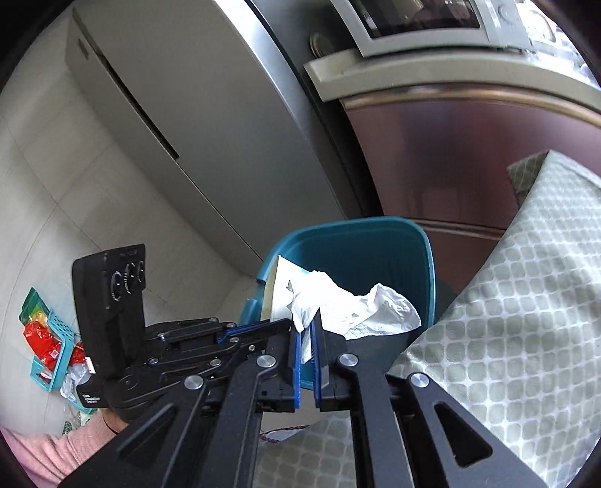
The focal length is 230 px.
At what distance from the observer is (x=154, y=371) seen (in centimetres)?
9.8

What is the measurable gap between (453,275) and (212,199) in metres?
0.819

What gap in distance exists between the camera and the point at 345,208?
50.6 centimetres

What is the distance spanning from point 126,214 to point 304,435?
1202 millimetres

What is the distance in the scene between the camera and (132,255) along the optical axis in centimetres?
13.6

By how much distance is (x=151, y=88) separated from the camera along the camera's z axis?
0.380m

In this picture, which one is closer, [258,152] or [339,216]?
[258,152]

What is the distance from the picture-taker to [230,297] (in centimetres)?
136.0

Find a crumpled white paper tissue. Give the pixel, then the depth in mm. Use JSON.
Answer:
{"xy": [353, 307], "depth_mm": 144}

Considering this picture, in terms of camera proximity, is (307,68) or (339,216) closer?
(307,68)

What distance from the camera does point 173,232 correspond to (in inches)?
42.18

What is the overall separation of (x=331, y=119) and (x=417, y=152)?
0.188 meters

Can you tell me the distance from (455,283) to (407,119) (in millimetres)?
491

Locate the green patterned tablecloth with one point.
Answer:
(506, 319)

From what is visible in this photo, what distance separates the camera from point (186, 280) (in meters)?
1.164

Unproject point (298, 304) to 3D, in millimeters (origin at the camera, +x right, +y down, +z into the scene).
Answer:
(-2, 24, 123)

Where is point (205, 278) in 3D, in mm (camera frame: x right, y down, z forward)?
(-555, 107, 1243)

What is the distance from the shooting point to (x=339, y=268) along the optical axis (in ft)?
1.067

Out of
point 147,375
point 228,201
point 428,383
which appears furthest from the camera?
point 228,201
